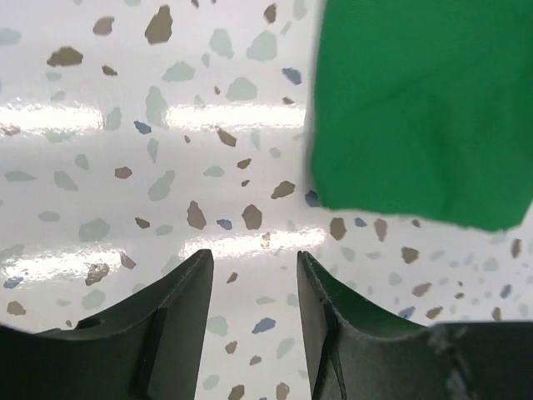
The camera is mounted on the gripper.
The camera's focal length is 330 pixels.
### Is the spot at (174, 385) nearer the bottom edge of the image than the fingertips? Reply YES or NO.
YES

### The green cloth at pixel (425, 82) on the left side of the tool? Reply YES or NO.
NO

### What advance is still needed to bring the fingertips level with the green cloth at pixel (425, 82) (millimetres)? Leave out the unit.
162

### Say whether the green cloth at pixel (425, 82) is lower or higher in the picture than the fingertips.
higher

